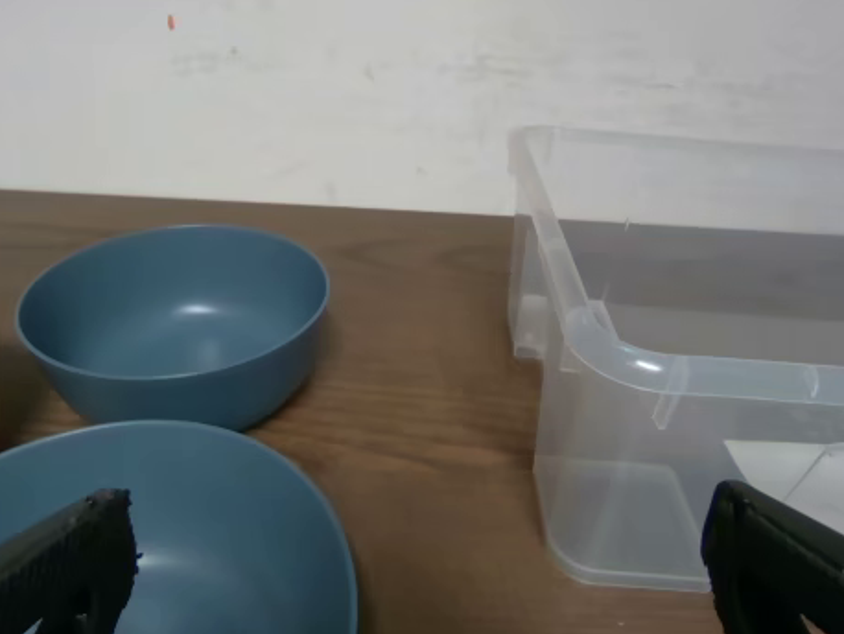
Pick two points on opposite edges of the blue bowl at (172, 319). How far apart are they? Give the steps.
Real size ~ 15.5 cm
Edges: (17, 316), (317, 331)
Apparent size = sqrt((317 - 17)**2 + (331 - 316)**2) = 300 px
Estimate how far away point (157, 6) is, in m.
0.51
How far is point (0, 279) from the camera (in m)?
0.45
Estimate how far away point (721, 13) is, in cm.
50.8
